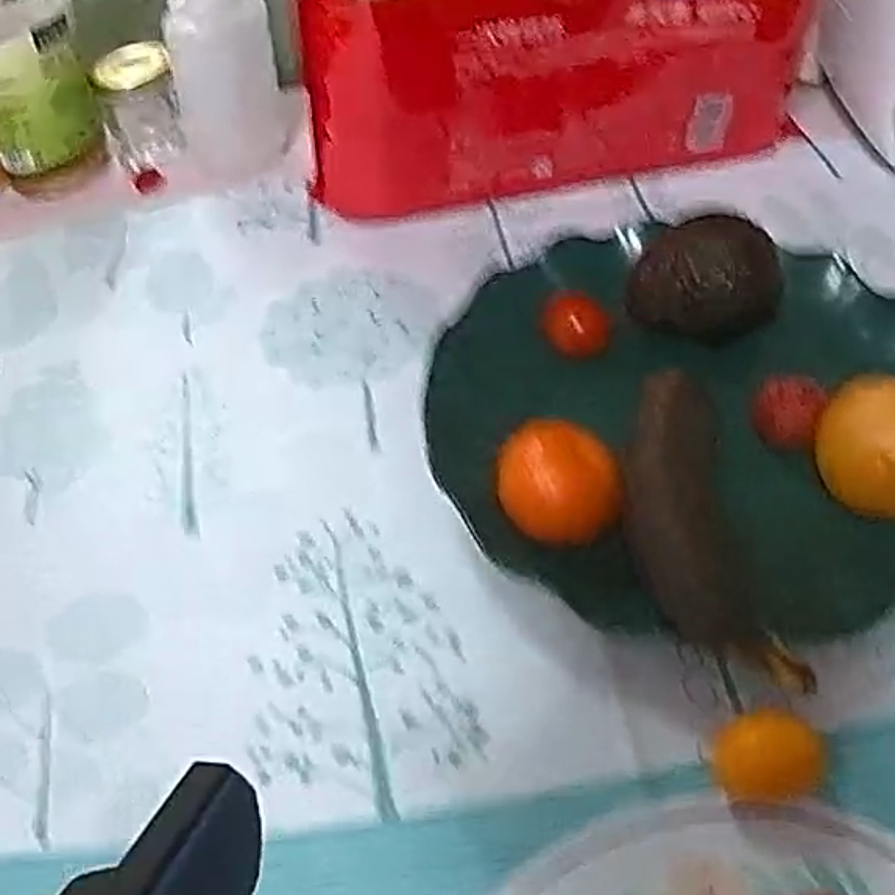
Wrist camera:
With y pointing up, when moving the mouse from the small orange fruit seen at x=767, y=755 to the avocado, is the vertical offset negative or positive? Positive
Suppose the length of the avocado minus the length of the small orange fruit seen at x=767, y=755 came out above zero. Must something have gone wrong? No
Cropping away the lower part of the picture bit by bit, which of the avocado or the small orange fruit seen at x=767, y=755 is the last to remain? The avocado
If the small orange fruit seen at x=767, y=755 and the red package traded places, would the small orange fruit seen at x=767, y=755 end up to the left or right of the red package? Left
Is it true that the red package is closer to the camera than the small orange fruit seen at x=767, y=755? No
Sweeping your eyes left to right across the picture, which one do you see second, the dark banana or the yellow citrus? The yellow citrus
